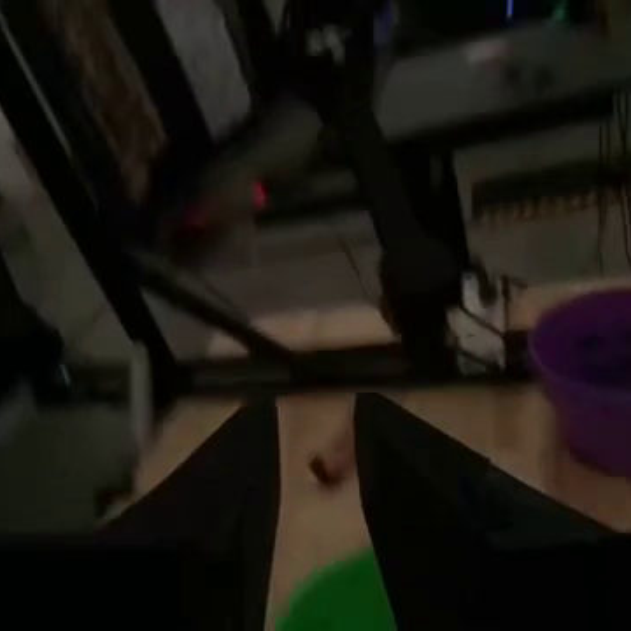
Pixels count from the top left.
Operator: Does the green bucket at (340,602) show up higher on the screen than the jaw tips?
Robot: no
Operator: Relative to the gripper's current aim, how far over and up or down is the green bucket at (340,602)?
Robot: right: 3.9 centimetres, then down: 25.1 centimetres
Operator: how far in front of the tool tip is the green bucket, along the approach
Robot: around 18.9 centimetres
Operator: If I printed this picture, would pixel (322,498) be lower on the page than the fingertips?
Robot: yes
